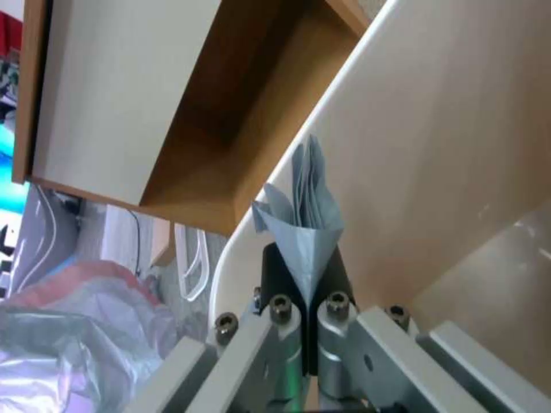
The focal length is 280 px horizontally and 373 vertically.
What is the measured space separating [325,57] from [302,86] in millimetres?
57

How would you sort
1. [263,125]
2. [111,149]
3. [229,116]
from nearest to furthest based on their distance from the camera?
1. [111,149]
2. [263,125]
3. [229,116]

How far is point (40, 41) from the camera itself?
0.299 m

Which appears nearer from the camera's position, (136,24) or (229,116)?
(136,24)

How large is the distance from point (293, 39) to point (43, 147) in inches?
17.30

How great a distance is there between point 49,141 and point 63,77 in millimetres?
85

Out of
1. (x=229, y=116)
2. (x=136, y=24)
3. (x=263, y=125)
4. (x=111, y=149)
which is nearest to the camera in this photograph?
(x=136, y=24)

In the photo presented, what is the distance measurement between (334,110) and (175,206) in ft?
1.342

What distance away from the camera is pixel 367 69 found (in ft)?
0.639

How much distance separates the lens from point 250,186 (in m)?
0.594

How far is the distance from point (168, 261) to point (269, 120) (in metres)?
0.676

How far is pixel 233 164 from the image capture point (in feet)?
2.172

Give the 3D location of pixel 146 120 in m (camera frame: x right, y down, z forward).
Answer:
(-0.188, -0.094, 0.403)

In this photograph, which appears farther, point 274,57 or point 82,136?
point 274,57

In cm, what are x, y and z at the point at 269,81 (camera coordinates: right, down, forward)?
(-1.4, -20.3, 60.2)

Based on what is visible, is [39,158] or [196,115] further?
[196,115]

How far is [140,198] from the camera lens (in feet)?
1.620

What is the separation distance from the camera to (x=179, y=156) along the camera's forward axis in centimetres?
60.9

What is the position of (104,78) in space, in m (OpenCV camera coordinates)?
(-0.216, -0.122, 0.349)

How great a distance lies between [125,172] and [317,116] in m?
0.362

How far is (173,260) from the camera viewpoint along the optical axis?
3.379 feet

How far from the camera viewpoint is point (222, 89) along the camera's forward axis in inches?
29.19

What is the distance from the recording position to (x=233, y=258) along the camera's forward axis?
0.219m
